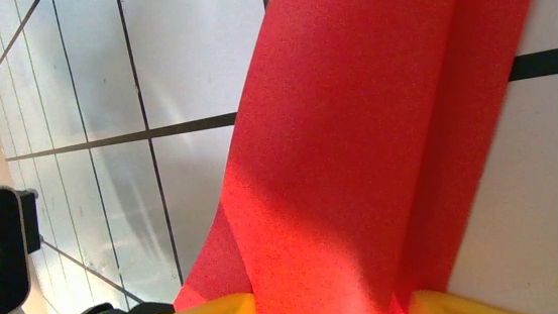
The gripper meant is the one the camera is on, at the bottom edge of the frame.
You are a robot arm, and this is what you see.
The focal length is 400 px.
Measure the gap from the fingertips to the red sheet at [350, 73]. Report lengths in m. Format: JSON
Answer:
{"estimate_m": 0.055}
